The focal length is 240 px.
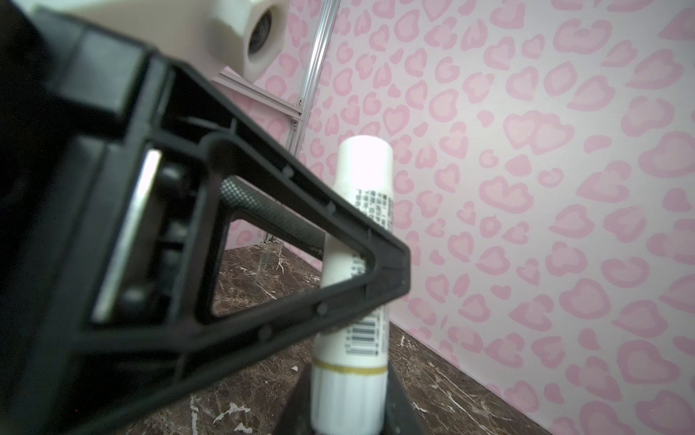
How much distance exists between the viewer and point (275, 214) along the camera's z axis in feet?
0.32

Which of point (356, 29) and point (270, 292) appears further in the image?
point (356, 29)

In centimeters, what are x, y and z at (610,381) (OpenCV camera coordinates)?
(48.7, 28.0, 44.8)

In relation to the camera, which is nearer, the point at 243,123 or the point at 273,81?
the point at 243,123

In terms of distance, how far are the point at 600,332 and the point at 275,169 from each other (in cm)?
66.4

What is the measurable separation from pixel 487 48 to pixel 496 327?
0.58m

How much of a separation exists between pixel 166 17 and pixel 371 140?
2.88 inches

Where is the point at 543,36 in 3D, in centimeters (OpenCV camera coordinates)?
(40.6, -35.0, 50.1)

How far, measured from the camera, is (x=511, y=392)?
522 millimetres

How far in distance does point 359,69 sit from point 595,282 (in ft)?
2.33

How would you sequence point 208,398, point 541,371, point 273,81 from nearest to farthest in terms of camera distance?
point 208,398
point 541,371
point 273,81

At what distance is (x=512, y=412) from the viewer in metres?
0.48

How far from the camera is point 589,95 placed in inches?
18.32

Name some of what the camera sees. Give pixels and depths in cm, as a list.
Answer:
- glue stick (362, 169): 8.9 cm

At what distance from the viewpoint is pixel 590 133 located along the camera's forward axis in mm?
463

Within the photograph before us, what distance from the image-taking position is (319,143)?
2.524 ft

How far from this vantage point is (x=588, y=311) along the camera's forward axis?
0.46m

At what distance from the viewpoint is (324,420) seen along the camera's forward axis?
6.9 cm
